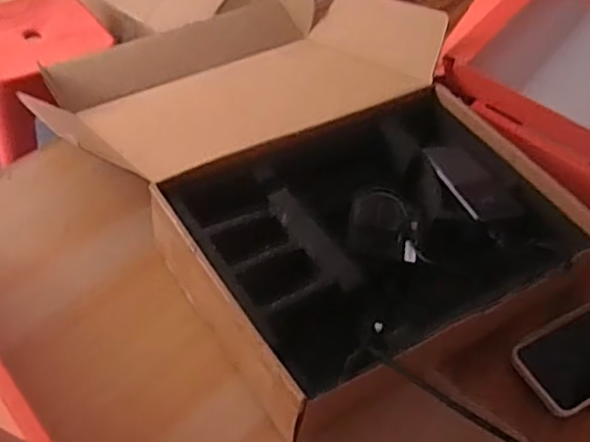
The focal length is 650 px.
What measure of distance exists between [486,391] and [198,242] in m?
0.30

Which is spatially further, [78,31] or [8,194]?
[78,31]

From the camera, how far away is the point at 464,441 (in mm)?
542

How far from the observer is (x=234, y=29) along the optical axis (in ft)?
3.15

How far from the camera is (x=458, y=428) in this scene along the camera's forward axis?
54.8 cm

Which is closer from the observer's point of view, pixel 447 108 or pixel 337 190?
pixel 337 190

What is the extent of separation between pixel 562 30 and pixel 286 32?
1.294ft

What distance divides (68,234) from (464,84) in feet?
1.57

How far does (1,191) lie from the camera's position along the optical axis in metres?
0.69

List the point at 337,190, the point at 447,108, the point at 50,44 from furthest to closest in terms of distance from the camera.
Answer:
the point at 50,44 → the point at 447,108 → the point at 337,190

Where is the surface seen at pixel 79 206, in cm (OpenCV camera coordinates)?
(-23.0, -1.5, 68.6)

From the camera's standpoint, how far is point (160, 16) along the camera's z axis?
1.54 metres

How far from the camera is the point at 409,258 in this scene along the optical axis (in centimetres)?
62.0

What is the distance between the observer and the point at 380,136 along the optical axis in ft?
2.30

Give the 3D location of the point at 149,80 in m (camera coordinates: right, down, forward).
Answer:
(-0.201, -0.194, 0.900)

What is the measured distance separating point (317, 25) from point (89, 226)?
46.3cm

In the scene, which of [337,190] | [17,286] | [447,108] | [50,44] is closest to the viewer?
[17,286]

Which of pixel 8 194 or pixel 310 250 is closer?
pixel 310 250

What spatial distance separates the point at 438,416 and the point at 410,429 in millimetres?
27

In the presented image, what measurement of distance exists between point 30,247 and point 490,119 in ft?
1.76

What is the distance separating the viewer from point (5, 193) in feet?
2.27

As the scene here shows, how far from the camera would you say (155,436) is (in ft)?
1.71

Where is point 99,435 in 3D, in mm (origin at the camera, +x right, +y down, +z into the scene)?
(-160, 175, 516)
